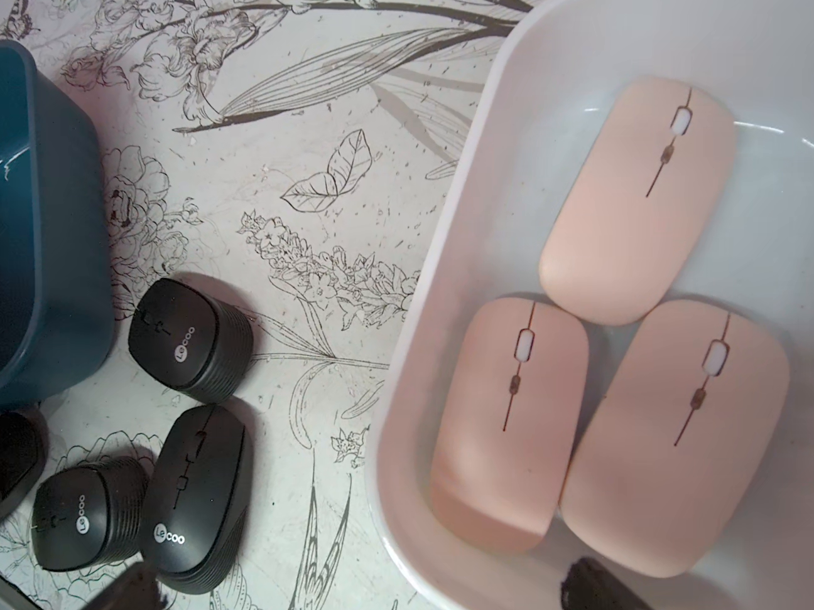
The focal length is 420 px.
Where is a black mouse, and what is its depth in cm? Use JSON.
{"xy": [197, 497], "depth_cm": 23.1}
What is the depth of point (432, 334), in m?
0.19
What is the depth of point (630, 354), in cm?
18.3
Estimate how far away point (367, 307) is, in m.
0.25
